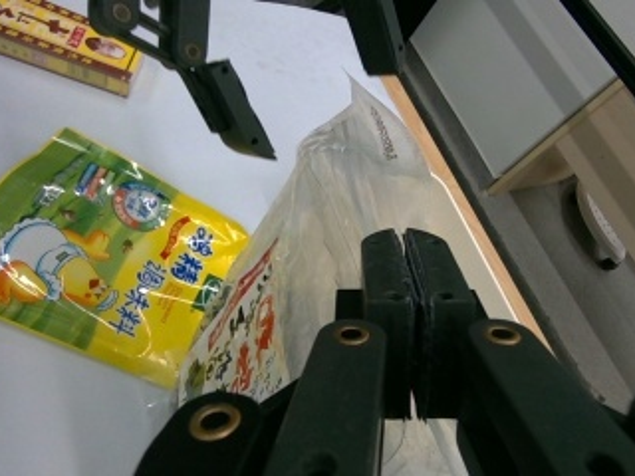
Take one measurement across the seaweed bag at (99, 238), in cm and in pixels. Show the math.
Physical size ~ 14.2 cm
Endpoints: (48, 338), (136, 167)
Apparent size = sqrt((136 - 48)**2 + (338 - 167)**2) = 192 px
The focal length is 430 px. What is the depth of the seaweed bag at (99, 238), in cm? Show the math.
Distance = focal length * physical size / apparent size = 430 * 14.2 / 192 = 31.8 cm
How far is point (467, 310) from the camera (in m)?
0.08
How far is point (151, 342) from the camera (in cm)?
30.8
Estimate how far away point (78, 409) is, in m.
0.27
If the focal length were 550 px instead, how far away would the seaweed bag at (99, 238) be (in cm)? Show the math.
Distance = focal length * physical size / apparent size = 550 * 14.2 / 192 = 40.7 cm
